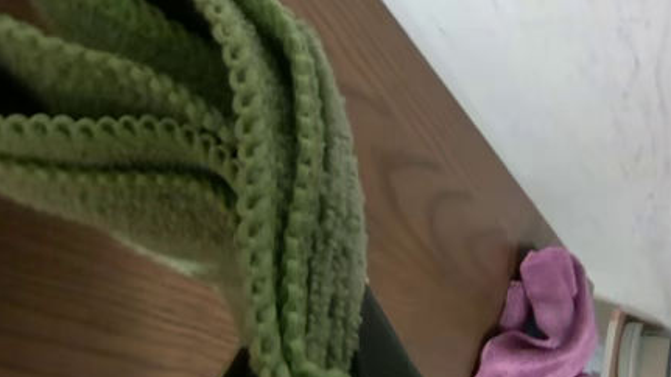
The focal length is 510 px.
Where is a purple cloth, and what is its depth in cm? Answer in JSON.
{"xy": [534, 362], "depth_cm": 57.8}
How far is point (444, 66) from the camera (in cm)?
46.2
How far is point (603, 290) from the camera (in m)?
1.178
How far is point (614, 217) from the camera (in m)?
0.726
